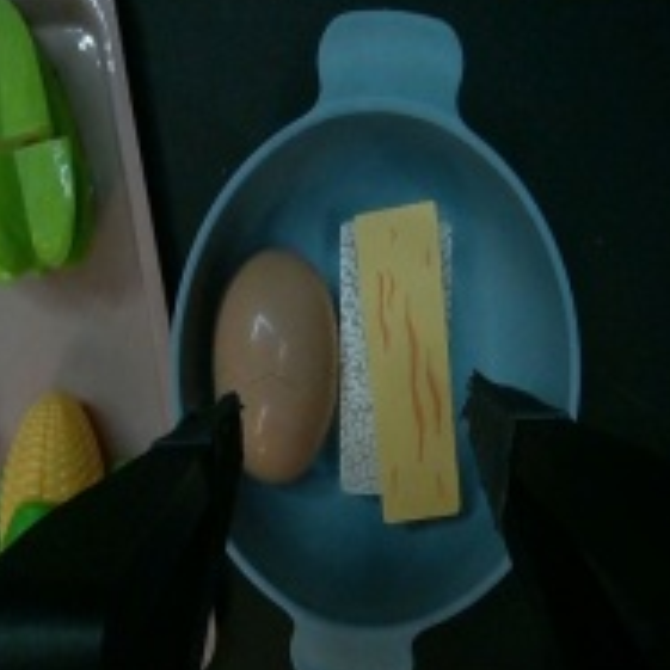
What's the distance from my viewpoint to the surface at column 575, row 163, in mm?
198 mm
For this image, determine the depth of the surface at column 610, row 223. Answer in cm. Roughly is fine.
20 cm
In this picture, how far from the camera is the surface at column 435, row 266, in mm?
185 mm
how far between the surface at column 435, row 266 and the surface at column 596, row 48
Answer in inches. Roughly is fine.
3 in
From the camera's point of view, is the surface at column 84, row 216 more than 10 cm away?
Yes
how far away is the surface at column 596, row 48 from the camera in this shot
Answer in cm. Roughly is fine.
19 cm
